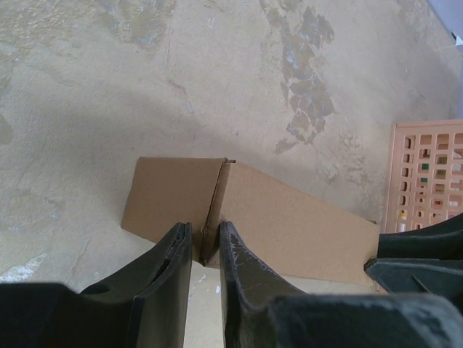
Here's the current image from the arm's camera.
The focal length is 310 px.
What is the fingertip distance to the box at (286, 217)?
Roughly 5 centimeters
